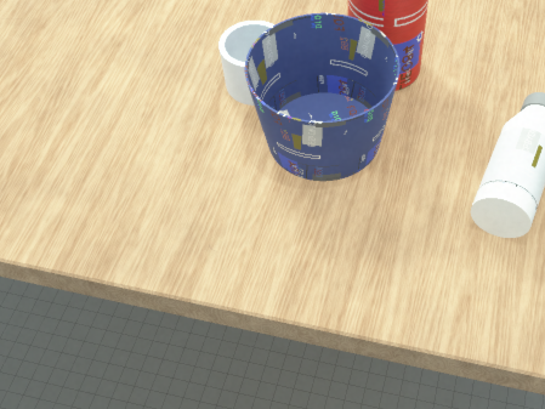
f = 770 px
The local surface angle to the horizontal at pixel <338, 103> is 0°.
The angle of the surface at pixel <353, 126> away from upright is 7°.
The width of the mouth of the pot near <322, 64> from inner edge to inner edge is 0.116 m.
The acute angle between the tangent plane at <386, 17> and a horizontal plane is 90°.
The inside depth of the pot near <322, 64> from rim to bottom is 0.078 m.
